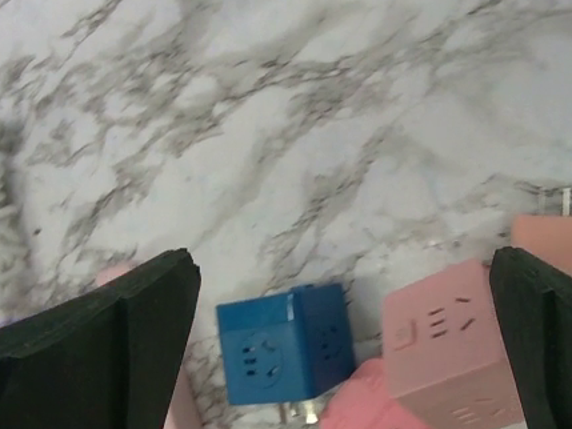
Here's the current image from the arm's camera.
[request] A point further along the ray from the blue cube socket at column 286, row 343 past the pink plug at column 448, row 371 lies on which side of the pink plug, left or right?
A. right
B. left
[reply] A
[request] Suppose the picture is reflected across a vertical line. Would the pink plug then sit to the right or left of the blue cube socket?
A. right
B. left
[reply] B
